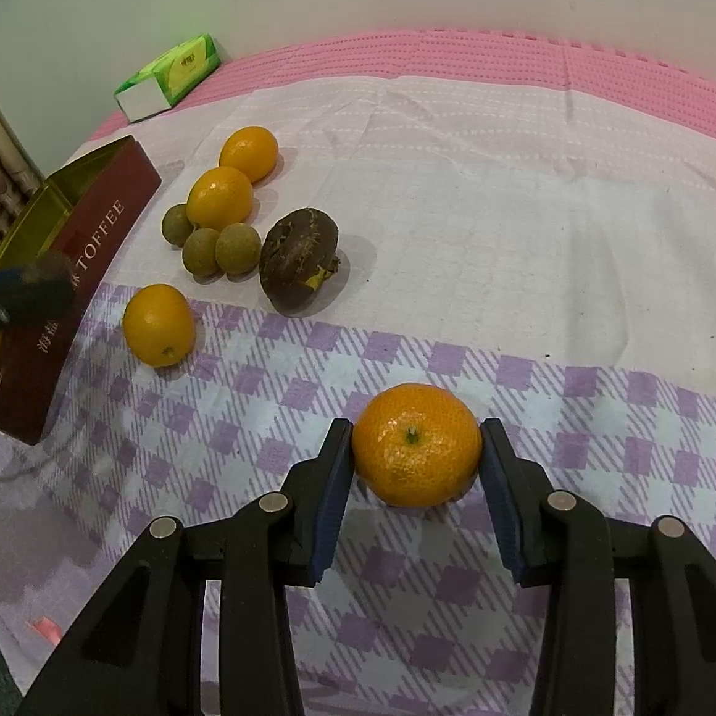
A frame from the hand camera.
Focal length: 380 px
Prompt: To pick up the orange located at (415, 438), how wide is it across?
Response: About 37 mm.

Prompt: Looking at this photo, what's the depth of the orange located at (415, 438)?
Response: About 100 mm.

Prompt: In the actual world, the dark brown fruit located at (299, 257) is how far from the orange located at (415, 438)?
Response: About 82 mm.

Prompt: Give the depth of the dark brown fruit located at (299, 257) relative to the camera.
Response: About 139 mm.

